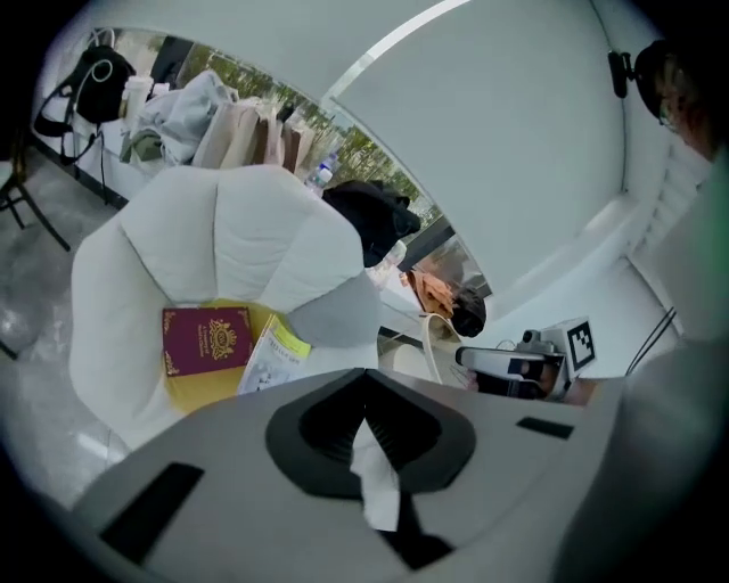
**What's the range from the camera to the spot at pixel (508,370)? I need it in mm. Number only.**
148

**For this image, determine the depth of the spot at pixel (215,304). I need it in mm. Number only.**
418

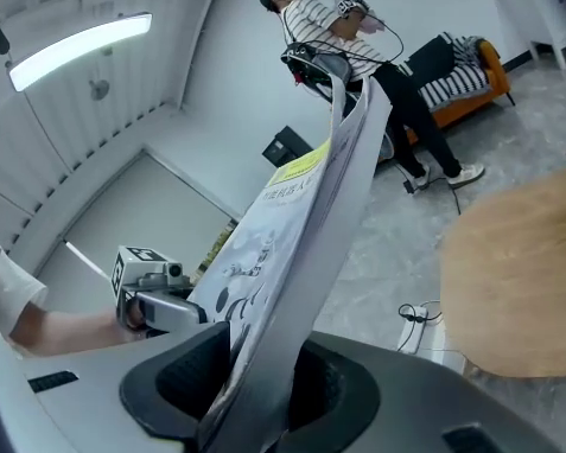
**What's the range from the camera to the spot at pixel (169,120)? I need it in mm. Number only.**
2361

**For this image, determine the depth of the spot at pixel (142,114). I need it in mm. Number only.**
2007

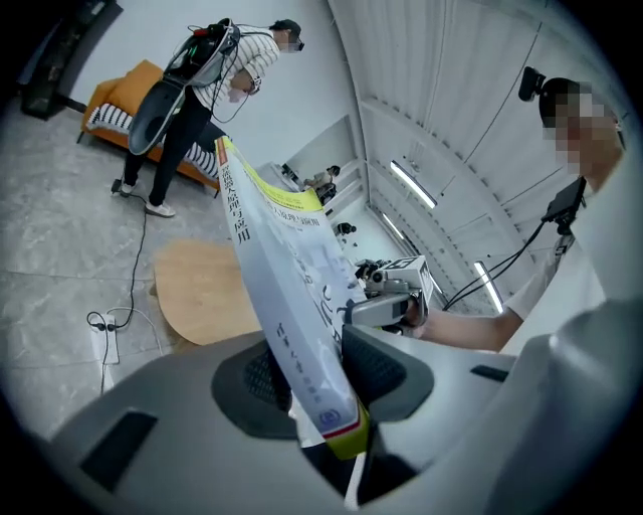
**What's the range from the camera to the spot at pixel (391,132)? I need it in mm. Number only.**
2263

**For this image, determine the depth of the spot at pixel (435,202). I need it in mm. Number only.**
2203

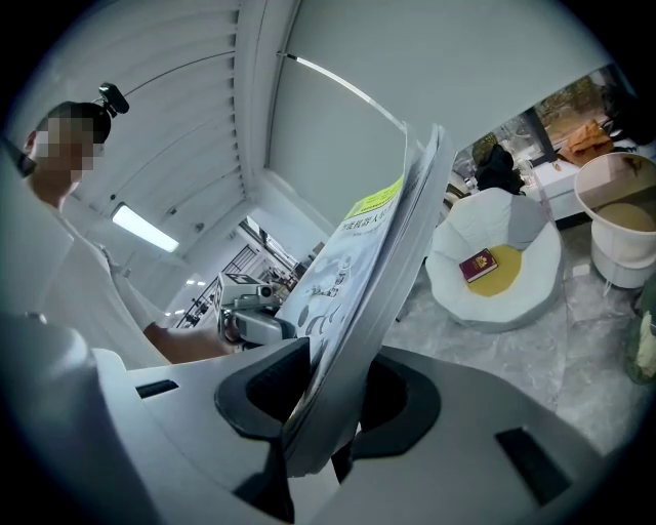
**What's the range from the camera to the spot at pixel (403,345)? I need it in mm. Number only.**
1152

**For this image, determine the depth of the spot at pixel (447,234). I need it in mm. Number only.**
963

